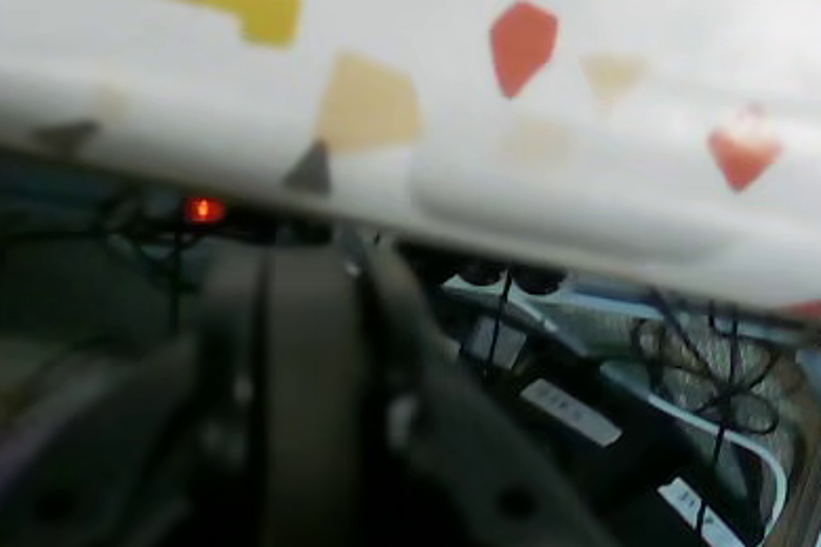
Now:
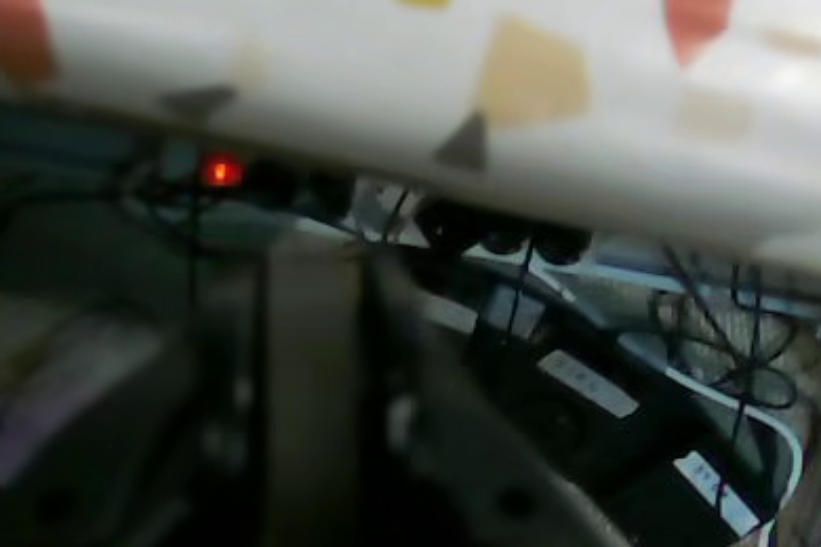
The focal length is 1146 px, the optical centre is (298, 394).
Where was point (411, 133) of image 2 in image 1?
[261, 161]
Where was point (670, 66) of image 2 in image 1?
[497, 96]
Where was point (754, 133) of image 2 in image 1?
[575, 156]
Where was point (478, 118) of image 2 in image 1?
[321, 146]
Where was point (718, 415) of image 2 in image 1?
[701, 441]
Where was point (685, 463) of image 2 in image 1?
[669, 490]
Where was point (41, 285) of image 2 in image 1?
[29, 322]
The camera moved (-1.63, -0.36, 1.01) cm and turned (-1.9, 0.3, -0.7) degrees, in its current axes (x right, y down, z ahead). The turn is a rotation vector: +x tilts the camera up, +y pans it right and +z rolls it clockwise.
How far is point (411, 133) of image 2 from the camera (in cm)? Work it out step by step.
Match in image 1: (261, 161)
Lens distortion: small
Without the rotation = (261, 161) rotated by (1.9, -0.3, 0.7) degrees = (258, 121)
Parallax in x = 258 − 411 = -153 px
Pixels from centre = 258 − 298 = -40 px
Depth = (focal length × move right − pixels from centre × move ahead) ÷ parallax = (1146 × (-1.63) − (-40) × 1.01) ÷ (-153) = (-1867.98 − (-40.4)) ÷ (-153) = -1827.58 ÷ (-153) = 11.9 cm
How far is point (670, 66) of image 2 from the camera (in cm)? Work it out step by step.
Match in image 1: (497, 96)
Lens distortion: small
Without the rotation = (497, 96) rotated by (1.9, -0.3, 0.7) degrees = (497, 58)
Parallax in x = 497 − 670 = -173 px
Pixels from centre = 497 − 298 = 199 px
Depth = (focal length × move right − pixels from centre × move ahead) ÷ parallax = (1146 × (-1.63) − 199 × 1.01) ÷ (-173) = (-1867.98 − 200.99) ÷ (-173) = -2068.97 ÷ (-173) = 12.0 cm
